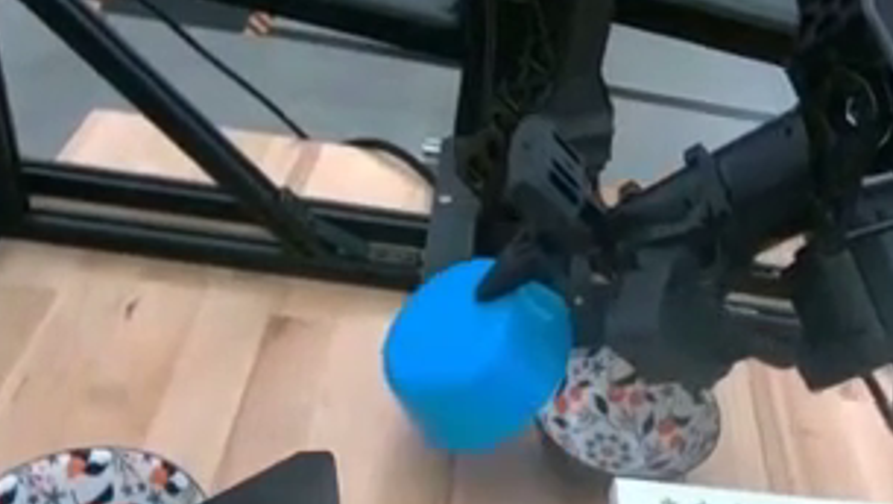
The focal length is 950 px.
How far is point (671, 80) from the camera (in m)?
2.936
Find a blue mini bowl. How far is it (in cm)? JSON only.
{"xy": [478, 353], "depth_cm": 51.8}
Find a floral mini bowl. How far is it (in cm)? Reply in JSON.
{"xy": [92, 493], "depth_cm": 48.8}
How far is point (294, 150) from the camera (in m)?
0.815
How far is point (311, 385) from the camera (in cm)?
61.9
